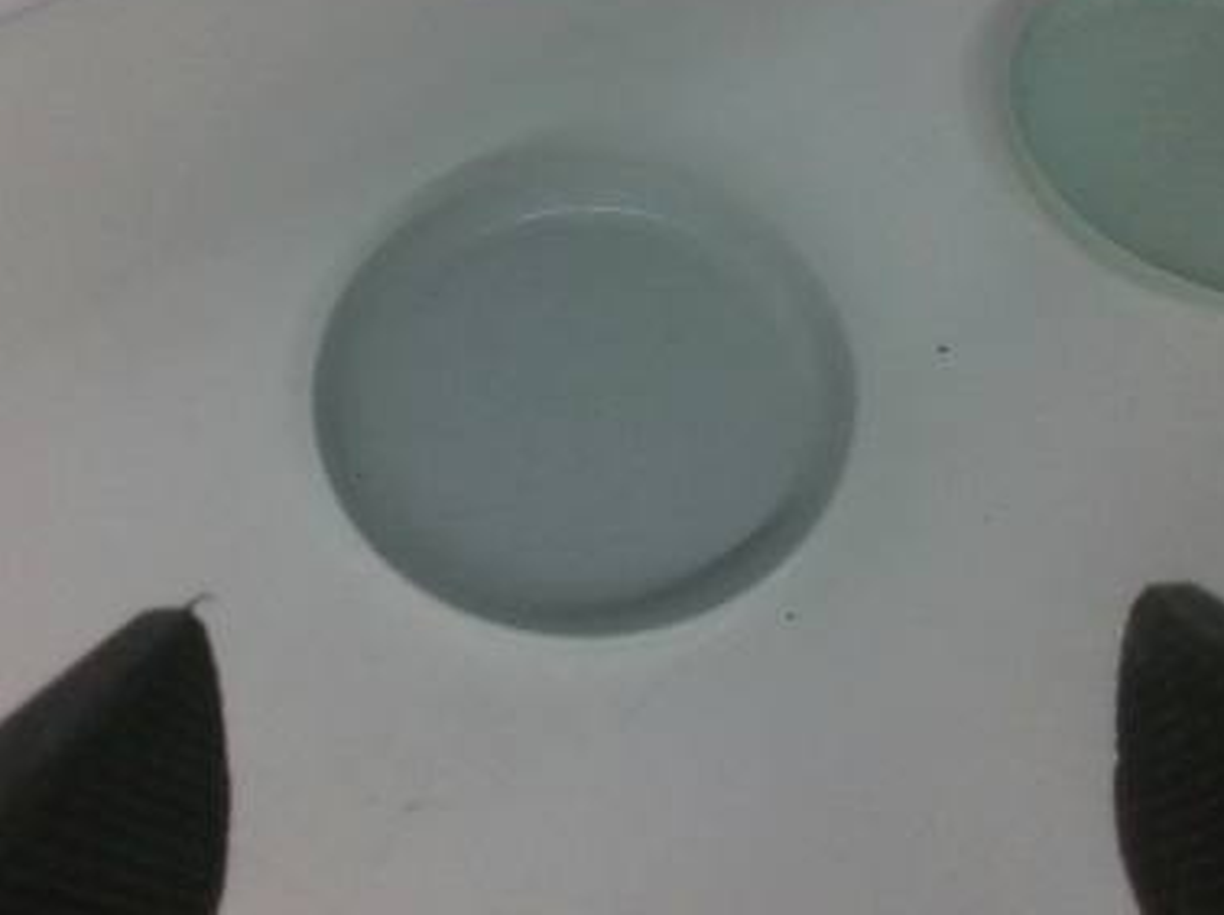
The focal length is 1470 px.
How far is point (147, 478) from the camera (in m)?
0.502
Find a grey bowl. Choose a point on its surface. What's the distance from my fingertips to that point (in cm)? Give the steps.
Where the fingertips would meet: pixel (682, 691), depth ≈ 11.9 cm
Grey bowl: pixel (582, 381), depth ≈ 52.5 cm
Ahead = object depth - fingertip depth = 52.5 - 11.9 = 40.6 cm
Right of the fingertips ≈ -2.3 cm
Down from the fingertips ≈ -1.3 cm
Distance = √(ahead² + right² + down²) = √(40.6² + (-2.3)² + (-1.3)²) = 40.7 cm
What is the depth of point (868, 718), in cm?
46.7
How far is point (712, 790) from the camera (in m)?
0.453
